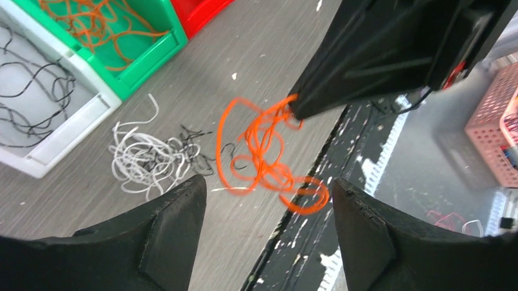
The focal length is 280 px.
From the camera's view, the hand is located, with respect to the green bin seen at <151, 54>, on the right.
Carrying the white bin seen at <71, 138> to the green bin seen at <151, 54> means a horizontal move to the right in the frame.
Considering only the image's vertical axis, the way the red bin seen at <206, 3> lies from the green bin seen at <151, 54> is up.
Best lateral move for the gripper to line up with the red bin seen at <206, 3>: left.
